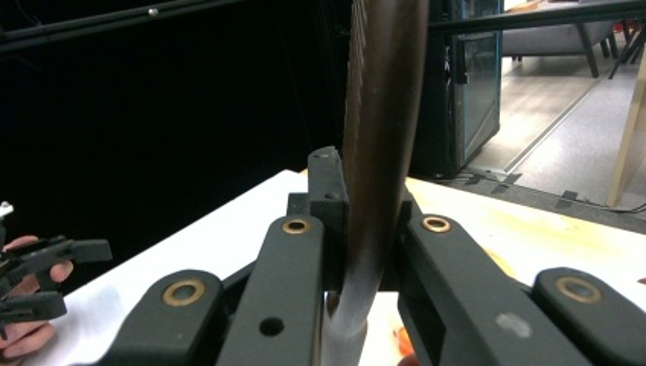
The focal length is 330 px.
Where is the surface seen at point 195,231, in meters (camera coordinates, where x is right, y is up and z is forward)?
(-0.203, -0.077, 0.529)

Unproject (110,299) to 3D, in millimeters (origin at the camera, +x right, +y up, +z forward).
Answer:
(-279, -154, 433)

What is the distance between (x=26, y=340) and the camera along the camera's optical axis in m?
0.365

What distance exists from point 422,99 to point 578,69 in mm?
2243

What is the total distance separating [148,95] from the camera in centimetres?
104.8

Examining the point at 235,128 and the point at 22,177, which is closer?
the point at 22,177

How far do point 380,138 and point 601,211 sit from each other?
171.7 cm

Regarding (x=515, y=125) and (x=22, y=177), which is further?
(x=515, y=125)

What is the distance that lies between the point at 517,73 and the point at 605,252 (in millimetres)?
3249

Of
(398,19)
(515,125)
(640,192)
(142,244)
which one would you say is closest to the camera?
(398,19)

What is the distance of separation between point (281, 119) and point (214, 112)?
29.5 cm

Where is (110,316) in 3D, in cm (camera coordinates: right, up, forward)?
(-26.1, -16.5, 40.4)

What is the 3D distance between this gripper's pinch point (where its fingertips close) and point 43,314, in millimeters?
333

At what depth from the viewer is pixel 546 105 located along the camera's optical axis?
2303 millimetres

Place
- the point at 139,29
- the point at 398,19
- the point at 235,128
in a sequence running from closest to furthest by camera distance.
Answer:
the point at 398,19
the point at 139,29
the point at 235,128

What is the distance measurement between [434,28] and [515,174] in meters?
0.968

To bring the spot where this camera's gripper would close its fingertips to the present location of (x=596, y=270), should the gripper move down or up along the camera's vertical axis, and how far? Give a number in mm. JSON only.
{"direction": "down", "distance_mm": 80}

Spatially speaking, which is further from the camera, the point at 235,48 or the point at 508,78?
the point at 508,78

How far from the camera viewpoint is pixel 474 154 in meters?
1.892

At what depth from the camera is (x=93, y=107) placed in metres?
0.968

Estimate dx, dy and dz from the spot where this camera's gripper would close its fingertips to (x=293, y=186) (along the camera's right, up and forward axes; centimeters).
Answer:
(-6.0, -0.1, 47.1)

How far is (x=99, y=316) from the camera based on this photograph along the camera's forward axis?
16.09 inches

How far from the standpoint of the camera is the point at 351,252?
0.077 meters

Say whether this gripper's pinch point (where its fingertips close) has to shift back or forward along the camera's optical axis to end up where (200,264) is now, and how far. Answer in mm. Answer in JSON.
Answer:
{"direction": "forward", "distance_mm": 340}

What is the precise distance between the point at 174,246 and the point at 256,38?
97.3 centimetres

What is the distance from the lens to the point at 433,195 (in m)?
0.504

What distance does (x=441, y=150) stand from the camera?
5.205 feet
